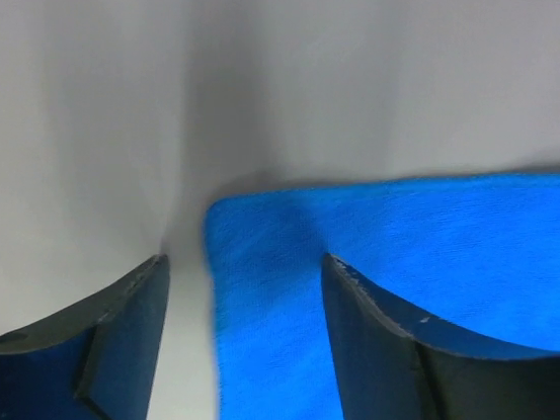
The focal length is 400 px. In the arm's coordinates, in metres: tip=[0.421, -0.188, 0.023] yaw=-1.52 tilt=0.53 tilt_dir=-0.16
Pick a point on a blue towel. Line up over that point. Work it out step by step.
Blue towel: at (462, 247)
Going straight down, the gripper lands at: (242, 258)
Offset right in the image ≈ 0.090 m
Offset up in the image ≈ 0.000 m
Image right, in the arm's axes = (cos(yaw), sin(yaw)) = (cos(-1.52), sin(-1.52)) = (0.051, -0.999)
Image up, in the arm's axes = (-sin(yaw), cos(yaw)) = (0.999, 0.051)
Move = offset right × image right + offset up × image up = 0.090 × (0.051, -0.999) + 0.000 × (0.999, 0.051) = (0.005, -0.090) m
Target = tip + move = (0.421, -0.188) + (0.005, -0.090) = (0.426, -0.278) m
Distance to move = √(0.005² + (-0.090)²) = 0.090 m
Lined up already (within 0.02 m)? 0.090 ≥ 0.02, so no
